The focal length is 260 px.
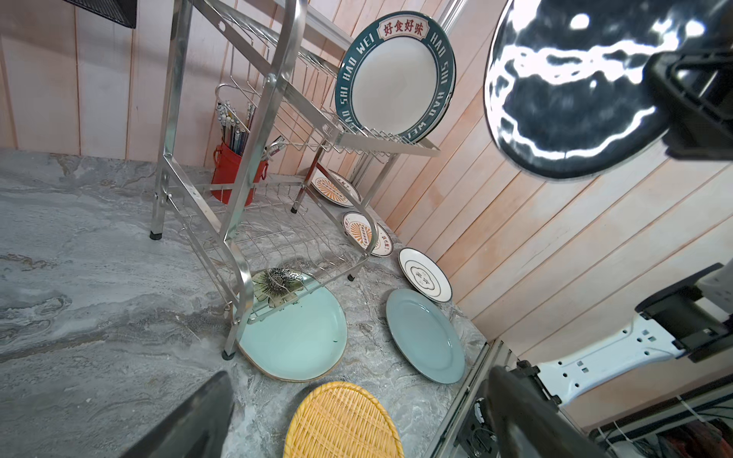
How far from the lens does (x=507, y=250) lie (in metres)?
0.77

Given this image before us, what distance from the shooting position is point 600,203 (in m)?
0.64

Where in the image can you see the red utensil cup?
(232,172)

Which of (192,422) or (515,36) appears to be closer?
(192,422)

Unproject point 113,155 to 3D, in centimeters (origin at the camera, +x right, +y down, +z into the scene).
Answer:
(-48.6, -15.2, 50.9)

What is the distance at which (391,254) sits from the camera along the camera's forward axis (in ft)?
2.61

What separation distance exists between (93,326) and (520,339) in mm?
945

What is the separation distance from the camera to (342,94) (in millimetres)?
460

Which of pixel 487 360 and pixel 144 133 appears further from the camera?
pixel 487 360

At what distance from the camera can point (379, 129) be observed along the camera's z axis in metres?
0.45

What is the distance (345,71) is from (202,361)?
1.570 feet

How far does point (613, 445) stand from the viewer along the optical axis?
0.63 metres

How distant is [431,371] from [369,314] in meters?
0.16

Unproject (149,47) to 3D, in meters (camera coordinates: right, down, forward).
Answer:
(-0.365, -0.310, 0.450)

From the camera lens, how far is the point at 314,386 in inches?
15.60

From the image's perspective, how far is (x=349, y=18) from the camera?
0.63m

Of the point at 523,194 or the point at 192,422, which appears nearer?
the point at 192,422

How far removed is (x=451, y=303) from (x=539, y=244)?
28.7cm
